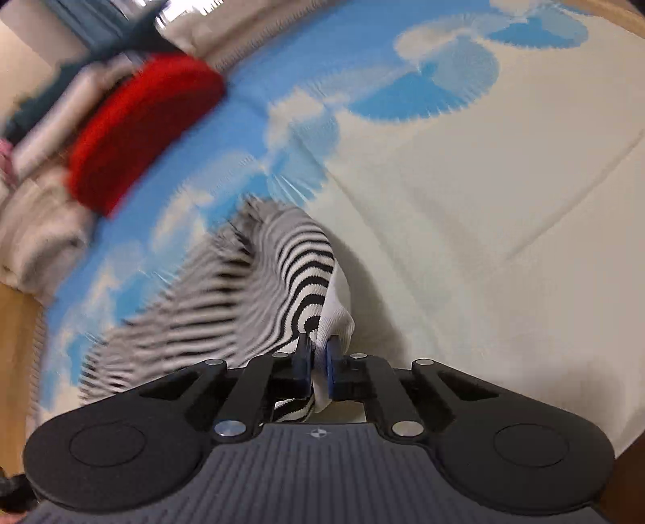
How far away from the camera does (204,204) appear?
1.682 ft

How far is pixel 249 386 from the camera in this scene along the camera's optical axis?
0.247 feet

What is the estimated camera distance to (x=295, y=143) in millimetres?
450

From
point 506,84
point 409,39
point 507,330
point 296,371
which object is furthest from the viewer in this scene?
point 409,39

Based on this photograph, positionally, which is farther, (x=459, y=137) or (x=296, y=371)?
(x=459, y=137)

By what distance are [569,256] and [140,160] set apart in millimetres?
1015

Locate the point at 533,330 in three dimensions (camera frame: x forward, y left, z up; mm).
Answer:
(187, -164, -47)

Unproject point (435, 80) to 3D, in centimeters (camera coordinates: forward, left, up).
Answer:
(36.7, -17.5, 28.8)

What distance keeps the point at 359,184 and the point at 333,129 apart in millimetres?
137

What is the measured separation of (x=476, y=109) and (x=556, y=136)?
0.112 meters

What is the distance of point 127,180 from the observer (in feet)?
2.589

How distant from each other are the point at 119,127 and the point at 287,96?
1.679 feet

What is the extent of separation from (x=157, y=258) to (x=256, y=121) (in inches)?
13.58

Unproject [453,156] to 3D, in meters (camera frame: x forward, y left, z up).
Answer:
(0.294, -0.147, 0.125)

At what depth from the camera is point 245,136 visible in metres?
0.557

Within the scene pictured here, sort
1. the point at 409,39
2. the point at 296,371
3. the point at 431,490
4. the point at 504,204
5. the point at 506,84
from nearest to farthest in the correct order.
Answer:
the point at 431,490 < the point at 296,371 < the point at 504,204 < the point at 506,84 < the point at 409,39

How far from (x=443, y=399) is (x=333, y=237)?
268 millimetres

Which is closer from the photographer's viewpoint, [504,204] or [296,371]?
[296,371]

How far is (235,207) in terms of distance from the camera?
455mm

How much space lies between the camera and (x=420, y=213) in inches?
11.16

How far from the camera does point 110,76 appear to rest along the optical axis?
0.633 meters

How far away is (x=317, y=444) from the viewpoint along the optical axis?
5.3 centimetres

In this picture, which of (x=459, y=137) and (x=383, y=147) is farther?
(x=383, y=147)
